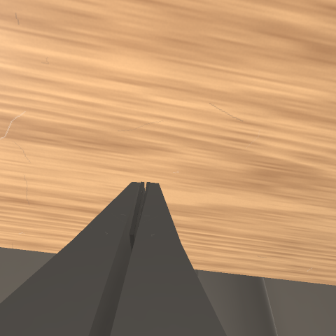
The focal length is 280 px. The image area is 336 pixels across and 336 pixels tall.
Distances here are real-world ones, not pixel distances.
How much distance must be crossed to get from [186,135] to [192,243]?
0.072m

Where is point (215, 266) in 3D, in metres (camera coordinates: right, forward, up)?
(0.030, 0.173, -0.061)

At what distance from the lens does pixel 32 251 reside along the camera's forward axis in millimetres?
383

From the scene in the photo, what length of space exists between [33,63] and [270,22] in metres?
0.082

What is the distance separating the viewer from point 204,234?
0.508 feet

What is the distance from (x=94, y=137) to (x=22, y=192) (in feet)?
0.171

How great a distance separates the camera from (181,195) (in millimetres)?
137

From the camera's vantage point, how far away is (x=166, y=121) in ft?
0.371

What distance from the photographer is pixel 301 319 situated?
36.4 centimetres

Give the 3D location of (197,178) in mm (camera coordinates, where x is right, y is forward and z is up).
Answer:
(14, 130, -5)

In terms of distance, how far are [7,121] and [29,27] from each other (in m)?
0.040

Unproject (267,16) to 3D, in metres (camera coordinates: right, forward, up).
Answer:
(0.032, 0.088, 0.048)

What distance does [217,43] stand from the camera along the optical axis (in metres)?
0.094

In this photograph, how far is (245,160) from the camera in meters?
0.123

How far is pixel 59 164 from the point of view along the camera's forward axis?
0.421 feet

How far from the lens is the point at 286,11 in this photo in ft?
0.285
